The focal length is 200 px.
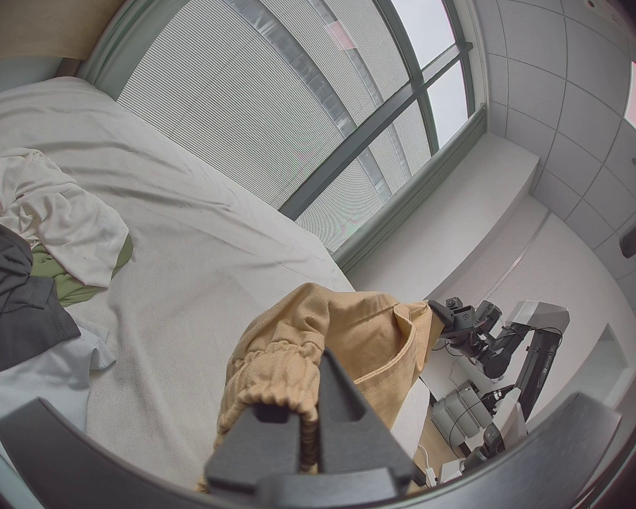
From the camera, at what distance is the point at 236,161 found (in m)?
1.086

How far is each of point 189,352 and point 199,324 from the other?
0.190 feet

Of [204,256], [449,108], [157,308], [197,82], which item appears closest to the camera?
[157,308]

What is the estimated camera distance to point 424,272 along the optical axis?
6.160ft

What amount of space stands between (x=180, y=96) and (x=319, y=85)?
0.842 meters

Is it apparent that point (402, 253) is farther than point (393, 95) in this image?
Yes

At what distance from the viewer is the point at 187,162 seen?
27.15 inches

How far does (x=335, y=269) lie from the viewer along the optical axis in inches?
53.65

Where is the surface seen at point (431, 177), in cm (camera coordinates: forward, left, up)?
(185.0, -122.9, 80.5)

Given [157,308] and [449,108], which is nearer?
[157,308]

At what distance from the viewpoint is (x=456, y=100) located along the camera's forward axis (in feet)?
4.895

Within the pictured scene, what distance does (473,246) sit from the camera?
5.509 ft

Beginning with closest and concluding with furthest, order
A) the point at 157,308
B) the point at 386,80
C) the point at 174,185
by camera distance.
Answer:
the point at 157,308 → the point at 174,185 → the point at 386,80

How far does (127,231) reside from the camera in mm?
249

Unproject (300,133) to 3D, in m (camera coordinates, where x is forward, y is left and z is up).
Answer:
(1.178, 0.110, 0.817)

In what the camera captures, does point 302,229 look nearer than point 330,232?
Yes

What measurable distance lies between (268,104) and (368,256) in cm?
177.6

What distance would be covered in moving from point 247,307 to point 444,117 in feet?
8.026

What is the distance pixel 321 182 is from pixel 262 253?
3.127 feet

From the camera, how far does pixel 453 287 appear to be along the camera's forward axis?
221.7 cm

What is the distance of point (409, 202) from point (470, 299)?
4.806ft

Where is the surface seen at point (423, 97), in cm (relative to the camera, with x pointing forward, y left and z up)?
(130.7, -96.2, 136.6)

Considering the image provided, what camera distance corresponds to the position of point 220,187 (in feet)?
2.545
